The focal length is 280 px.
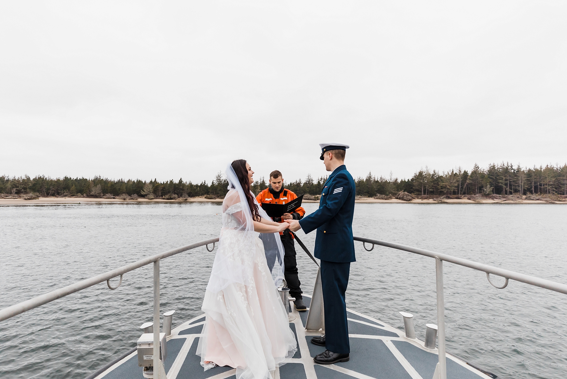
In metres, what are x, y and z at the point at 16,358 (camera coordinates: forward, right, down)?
(5.96, -5.83, 3.70)

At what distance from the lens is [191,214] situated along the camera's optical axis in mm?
44630

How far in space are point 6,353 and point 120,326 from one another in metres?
2.23

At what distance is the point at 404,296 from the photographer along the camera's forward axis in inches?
392

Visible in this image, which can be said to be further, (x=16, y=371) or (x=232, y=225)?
(x=16, y=371)

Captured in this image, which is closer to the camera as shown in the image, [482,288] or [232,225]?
[232,225]

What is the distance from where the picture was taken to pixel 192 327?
355 cm

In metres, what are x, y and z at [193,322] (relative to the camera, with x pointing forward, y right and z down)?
(3.84, -1.25, 1.85)

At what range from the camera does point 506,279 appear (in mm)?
1563

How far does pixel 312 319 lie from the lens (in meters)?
3.43

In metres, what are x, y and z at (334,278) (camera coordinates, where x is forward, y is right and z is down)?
(2.78, 0.51, 0.89)

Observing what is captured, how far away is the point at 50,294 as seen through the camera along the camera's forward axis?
1235 millimetres

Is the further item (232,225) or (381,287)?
(381,287)

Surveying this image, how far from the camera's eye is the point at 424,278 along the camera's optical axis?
39.8 feet

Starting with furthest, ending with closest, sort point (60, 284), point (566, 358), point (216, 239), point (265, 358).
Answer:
1. point (60, 284)
2. point (566, 358)
3. point (216, 239)
4. point (265, 358)

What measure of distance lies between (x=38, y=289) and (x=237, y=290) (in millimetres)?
11686

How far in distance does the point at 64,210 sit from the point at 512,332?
207 feet

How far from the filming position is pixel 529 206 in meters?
78.9

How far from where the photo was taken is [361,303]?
9.21 m

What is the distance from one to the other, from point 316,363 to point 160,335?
1.53 metres

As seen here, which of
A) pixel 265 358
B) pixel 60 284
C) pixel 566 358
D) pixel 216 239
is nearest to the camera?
pixel 265 358

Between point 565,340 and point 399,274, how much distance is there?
18.6 ft

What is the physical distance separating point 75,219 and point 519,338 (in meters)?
42.1
